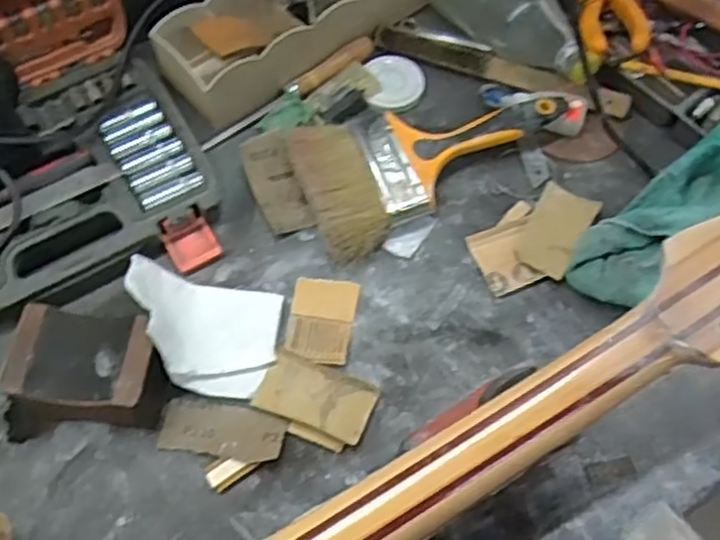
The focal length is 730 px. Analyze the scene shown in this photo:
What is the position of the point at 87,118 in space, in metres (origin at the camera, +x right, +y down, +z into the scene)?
(-0.229, -0.127, 0.612)

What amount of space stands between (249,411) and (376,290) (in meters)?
0.135

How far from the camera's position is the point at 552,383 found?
1.471ft

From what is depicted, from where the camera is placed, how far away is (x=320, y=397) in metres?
0.524

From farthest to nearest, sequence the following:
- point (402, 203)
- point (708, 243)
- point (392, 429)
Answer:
point (402, 203) > point (392, 429) > point (708, 243)

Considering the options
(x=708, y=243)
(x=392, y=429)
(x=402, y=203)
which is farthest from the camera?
(x=402, y=203)

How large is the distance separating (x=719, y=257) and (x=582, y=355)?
4.28 inches

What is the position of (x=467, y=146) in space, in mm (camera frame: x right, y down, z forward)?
(90, -103, 605)

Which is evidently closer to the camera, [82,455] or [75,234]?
[82,455]

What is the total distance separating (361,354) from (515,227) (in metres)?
0.167

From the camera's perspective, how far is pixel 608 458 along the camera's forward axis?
0.509 metres

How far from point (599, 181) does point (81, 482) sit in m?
0.472

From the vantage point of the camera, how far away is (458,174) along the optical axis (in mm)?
619

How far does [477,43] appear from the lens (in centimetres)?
67.8

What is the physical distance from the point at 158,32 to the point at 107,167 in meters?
0.122

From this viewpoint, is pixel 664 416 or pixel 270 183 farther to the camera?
pixel 270 183

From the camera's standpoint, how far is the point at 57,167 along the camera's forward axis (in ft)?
1.922

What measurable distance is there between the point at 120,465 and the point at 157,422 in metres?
0.037

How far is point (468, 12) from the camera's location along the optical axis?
2.133 ft

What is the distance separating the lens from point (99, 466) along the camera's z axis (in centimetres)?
50.6

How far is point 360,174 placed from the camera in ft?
1.915

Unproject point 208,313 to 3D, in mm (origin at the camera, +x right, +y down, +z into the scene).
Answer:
(-115, 33, 555)

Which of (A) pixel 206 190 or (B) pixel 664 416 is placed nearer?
(B) pixel 664 416
